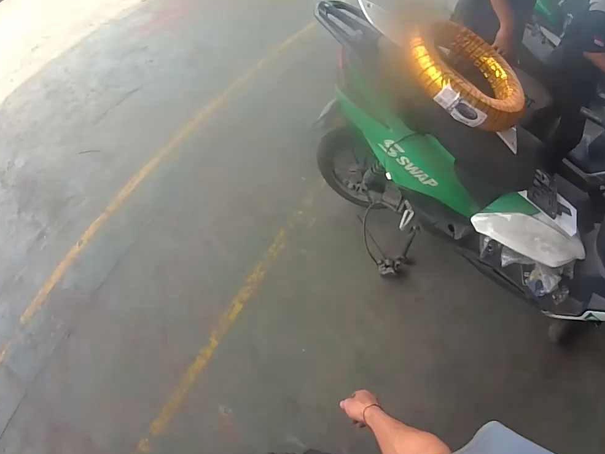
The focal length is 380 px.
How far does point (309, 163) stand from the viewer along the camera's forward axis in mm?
2037

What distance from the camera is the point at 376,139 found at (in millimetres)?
1217

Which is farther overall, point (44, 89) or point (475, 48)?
point (44, 89)

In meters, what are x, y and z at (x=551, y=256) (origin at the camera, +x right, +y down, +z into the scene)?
(0.904, 0.095, 1.156)

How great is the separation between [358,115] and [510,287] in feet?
3.078

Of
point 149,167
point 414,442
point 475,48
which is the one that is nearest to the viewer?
point 414,442

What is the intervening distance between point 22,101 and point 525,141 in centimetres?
297.1

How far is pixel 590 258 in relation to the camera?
47.63 inches

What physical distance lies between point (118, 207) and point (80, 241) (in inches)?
10.07

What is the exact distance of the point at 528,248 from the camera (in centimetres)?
121.0

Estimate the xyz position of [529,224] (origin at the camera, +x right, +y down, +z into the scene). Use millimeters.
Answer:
(813, -19, 1183)

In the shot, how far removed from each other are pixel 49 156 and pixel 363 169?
1.755 meters

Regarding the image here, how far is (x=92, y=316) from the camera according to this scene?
1464mm

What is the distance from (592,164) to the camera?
1998mm

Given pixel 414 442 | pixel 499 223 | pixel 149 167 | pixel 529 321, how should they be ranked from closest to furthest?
pixel 414 442 < pixel 499 223 < pixel 529 321 < pixel 149 167

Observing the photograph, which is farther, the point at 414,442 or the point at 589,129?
the point at 589,129

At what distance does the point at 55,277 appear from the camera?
1554 mm

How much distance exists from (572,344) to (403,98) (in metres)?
1.407

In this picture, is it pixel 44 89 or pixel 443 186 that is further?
pixel 44 89

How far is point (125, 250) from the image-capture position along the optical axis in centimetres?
162.3

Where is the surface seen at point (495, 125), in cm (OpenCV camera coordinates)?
(57.8, -31.0, 100.5)

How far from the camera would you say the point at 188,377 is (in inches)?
54.29

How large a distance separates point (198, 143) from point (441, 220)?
1.375 m
